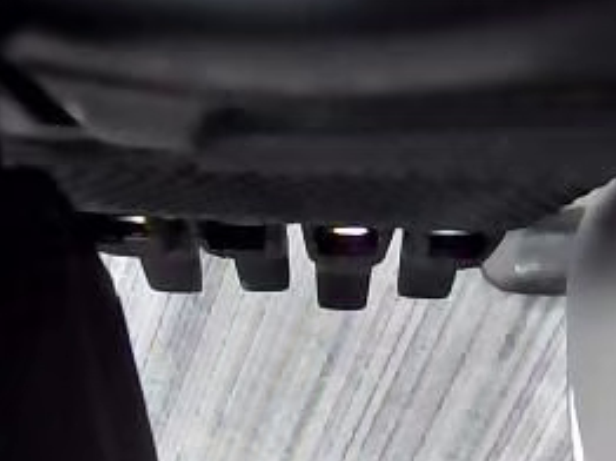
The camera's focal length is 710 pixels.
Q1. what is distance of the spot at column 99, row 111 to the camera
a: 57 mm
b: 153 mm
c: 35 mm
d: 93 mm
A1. a

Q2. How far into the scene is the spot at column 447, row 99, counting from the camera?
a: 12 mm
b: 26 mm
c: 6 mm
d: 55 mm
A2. d

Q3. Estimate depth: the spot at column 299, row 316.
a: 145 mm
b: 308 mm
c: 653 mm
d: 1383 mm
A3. c

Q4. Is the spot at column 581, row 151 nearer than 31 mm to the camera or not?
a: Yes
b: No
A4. b

